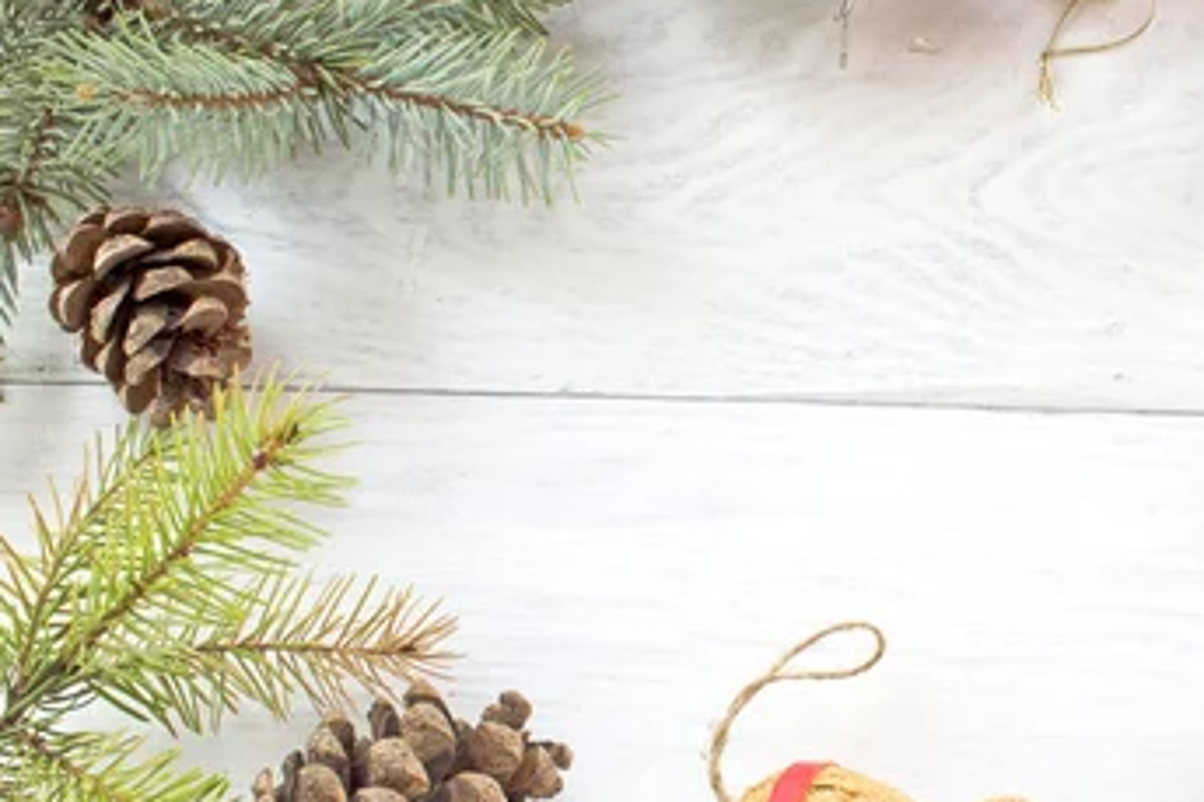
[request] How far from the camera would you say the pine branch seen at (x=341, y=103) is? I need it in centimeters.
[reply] 56.9
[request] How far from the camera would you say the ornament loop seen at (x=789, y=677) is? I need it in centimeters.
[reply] 57.7
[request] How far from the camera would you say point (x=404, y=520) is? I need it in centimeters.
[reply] 60.3
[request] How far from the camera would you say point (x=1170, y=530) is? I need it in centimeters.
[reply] 60.1
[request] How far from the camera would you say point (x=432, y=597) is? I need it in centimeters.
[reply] 60.0
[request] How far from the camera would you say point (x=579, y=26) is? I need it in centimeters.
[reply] 61.5
